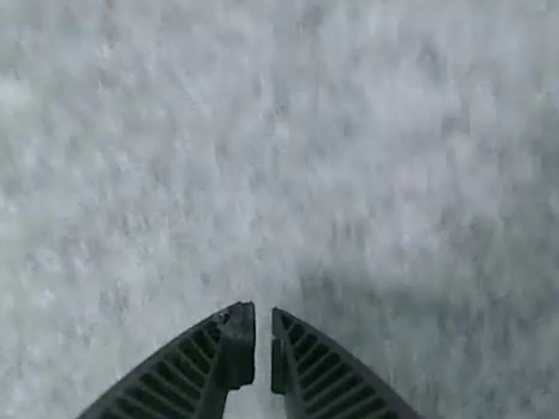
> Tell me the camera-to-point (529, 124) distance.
6.3 in
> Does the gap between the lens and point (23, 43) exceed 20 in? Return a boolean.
false
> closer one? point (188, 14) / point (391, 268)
point (391, 268)
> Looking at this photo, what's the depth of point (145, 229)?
6.4 in
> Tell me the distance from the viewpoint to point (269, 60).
6.9 in
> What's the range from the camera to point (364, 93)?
6.6 in
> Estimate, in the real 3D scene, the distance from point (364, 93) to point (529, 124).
2.0 in
